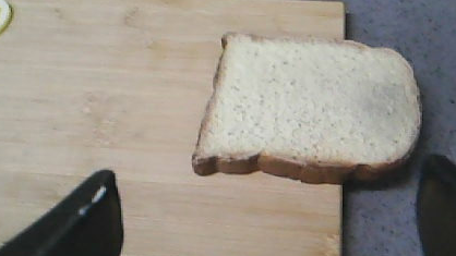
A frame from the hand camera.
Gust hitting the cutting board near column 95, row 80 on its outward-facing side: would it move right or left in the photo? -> Right.
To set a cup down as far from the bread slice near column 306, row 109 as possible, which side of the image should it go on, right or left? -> Left.
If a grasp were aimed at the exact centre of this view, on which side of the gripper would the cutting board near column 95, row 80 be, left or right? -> Left.
